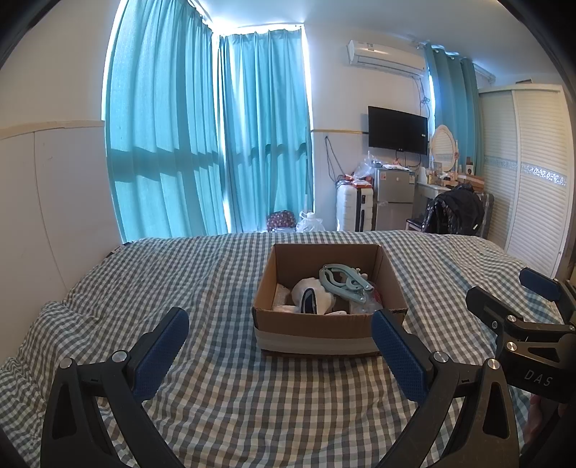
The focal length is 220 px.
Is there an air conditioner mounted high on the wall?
Yes, above the screen.
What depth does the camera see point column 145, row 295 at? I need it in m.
0.46
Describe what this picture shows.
An open box of assorted items sits on a checked cover in a room with curtains, a wall-mounted screen and a sliding-door wardrobe, with black gripper parts in the foreground.
